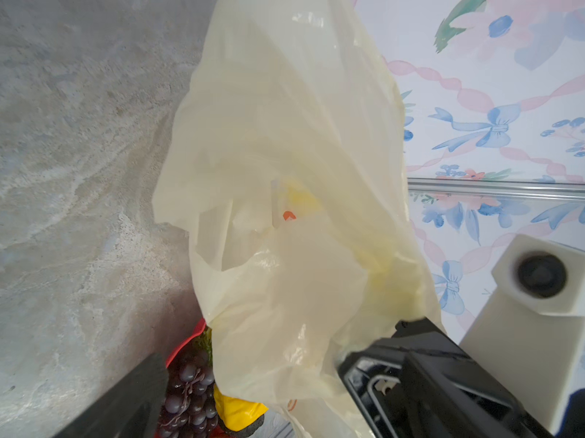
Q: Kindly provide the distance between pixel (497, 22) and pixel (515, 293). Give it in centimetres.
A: Approximately 41.9 cm.
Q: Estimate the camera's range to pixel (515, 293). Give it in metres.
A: Estimated at 0.134 m.
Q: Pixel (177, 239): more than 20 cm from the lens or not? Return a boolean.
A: true
